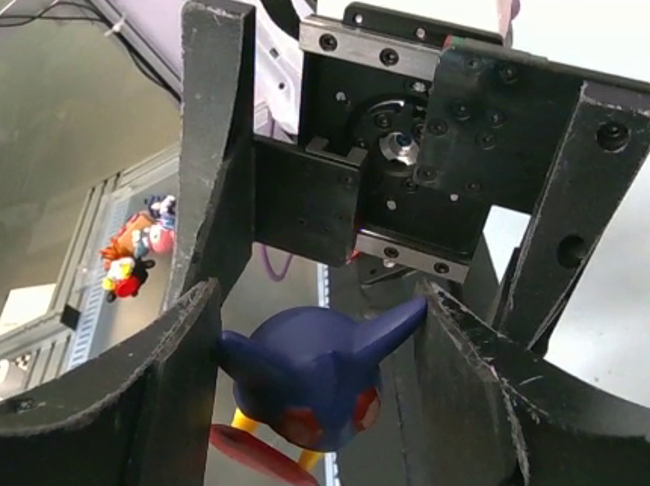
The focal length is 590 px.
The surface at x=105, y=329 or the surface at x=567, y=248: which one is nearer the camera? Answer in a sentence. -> Between the surface at x=105, y=329 and the surface at x=567, y=248, the one more in the foreground is the surface at x=567, y=248.
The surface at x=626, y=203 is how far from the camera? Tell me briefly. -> The surface at x=626, y=203 sits 46.8 centimetres from the camera.
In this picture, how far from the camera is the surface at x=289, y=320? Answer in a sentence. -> From the viewpoint of this photo, the surface at x=289, y=320 is 14.1 centimetres away.
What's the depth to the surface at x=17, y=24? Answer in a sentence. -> In this image, the depth of the surface at x=17, y=24 is roughly 72.4 centimetres.
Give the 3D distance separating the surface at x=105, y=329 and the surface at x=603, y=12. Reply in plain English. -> Straight-line distance, the surface at x=105, y=329 to the surface at x=603, y=12: 69.7 centimetres.
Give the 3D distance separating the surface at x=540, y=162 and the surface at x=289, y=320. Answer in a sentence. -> The 3D distance between the surface at x=540, y=162 and the surface at x=289, y=320 comes to 9.0 centimetres.
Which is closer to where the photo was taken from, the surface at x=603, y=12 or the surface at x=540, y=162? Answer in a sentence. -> Out of the surface at x=603, y=12 and the surface at x=540, y=162, closest to the camera is the surface at x=540, y=162.
